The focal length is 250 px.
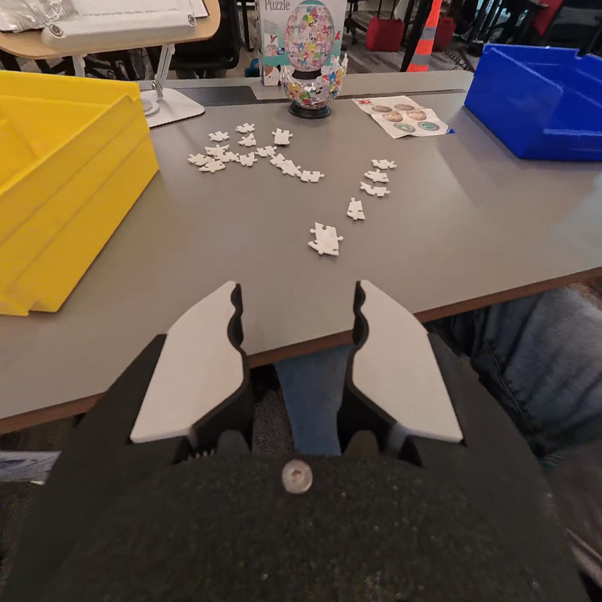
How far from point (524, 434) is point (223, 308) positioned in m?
0.478

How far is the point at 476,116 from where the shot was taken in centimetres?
57.0

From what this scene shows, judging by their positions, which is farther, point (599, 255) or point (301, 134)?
point (301, 134)

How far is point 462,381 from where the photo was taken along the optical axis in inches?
2.87

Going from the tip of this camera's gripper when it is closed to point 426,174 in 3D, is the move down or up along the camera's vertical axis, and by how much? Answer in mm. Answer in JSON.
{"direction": "up", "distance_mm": 200}

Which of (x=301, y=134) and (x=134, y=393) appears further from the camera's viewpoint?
(x=301, y=134)

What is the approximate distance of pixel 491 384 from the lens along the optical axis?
0.421m

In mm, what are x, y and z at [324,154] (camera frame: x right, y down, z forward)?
(41, -256, 442)

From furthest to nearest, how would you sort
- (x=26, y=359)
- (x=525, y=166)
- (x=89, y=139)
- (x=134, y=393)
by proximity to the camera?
(x=525, y=166) → (x=89, y=139) → (x=26, y=359) → (x=134, y=393)

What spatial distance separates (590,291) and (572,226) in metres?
1.333

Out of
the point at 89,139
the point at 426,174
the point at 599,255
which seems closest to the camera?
the point at 89,139

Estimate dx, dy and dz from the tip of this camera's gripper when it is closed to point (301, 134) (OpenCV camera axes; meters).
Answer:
(0.003, -0.310, 0.340)

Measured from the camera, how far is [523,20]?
2.283m

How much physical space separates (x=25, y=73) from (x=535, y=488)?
562 mm

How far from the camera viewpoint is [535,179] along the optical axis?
42.4cm

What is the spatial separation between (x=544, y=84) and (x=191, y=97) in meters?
0.661

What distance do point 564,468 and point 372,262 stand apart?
0.910 feet

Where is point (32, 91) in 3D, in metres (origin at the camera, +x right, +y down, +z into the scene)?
(-0.341, -0.265, 0.320)

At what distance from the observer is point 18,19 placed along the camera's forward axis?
0.296m

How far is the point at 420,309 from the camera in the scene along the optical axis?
0.262 metres

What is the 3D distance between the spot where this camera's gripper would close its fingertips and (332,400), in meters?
0.252

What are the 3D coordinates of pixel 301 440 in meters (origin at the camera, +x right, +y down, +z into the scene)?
(0.001, 0.218, 0.394)

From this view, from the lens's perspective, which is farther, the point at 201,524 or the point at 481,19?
the point at 481,19

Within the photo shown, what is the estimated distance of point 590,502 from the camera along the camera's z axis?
0.214 m

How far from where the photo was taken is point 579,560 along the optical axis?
19.5 centimetres

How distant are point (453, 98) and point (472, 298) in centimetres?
65.4

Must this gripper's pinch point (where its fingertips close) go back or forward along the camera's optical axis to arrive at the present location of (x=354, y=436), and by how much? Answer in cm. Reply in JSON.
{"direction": "back", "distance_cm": 8.4}
